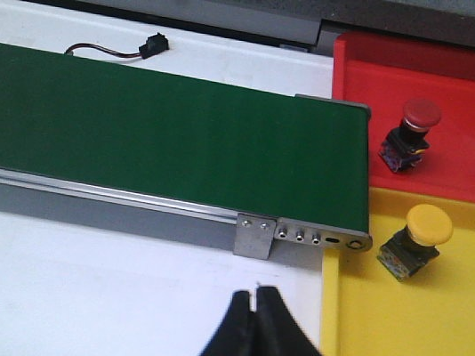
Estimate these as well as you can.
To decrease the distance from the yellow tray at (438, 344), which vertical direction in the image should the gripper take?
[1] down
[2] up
1
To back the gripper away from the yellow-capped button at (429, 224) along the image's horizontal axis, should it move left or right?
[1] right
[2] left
2
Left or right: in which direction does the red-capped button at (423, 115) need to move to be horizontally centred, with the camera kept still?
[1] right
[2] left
2
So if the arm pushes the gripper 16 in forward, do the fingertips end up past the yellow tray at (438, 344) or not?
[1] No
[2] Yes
2
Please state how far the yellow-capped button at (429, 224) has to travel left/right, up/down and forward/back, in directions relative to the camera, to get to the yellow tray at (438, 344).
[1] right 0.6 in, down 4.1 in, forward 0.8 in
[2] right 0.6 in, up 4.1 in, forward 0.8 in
1
